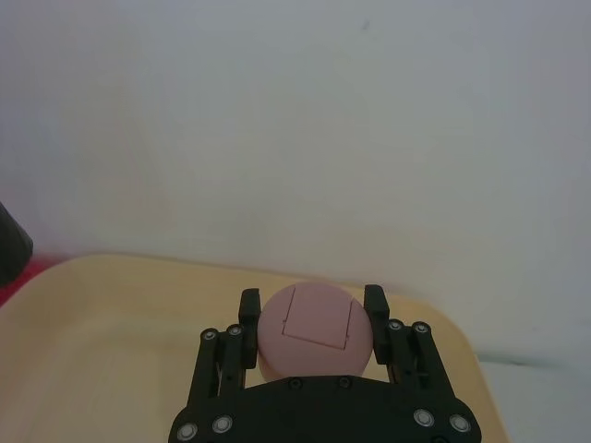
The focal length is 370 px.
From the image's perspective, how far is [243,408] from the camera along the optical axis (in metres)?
0.106

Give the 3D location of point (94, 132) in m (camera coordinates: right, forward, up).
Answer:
(-0.142, 0.258, 0.064)

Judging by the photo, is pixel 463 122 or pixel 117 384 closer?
pixel 463 122

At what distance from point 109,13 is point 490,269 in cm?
34.1

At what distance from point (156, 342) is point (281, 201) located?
182 millimetres

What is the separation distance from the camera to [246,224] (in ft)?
0.985

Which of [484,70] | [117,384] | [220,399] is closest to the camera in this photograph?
[220,399]

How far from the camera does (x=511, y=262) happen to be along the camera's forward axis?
0.309 metres

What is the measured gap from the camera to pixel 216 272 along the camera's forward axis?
1.037 ft

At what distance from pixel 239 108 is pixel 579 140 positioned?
22.8 centimetres

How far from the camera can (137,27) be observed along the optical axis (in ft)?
0.713

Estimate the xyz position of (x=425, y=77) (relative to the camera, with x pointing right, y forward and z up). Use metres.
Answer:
(0.082, 0.225, 0.090)

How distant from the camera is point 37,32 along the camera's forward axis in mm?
222

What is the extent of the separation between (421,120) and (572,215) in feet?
0.488

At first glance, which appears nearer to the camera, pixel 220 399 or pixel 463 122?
pixel 220 399

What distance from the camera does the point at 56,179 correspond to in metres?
0.283

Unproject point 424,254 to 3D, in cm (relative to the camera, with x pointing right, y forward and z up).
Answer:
(11.2, 30.9, -2.8)

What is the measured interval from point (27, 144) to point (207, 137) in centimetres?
13.6

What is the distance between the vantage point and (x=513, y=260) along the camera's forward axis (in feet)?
1.010

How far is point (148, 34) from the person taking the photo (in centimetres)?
21.9

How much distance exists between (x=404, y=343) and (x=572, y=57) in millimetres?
199

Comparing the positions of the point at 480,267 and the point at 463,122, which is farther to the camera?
the point at 480,267

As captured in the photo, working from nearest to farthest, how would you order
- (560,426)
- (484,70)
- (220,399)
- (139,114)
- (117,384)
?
(220,399)
(484,70)
(139,114)
(117,384)
(560,426)
